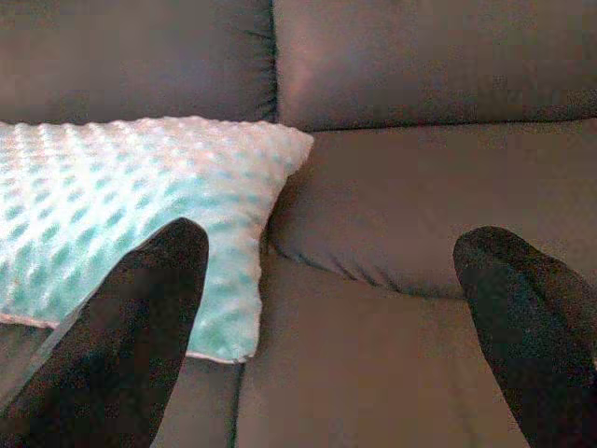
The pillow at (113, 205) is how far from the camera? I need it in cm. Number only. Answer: 25.3
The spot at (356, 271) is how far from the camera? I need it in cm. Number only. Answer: 33.2
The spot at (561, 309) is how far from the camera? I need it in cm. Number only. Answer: 6.5
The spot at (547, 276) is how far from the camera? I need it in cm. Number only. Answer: 7.2
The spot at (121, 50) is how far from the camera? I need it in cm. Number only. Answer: 54.1
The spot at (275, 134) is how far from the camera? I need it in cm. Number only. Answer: 33.5
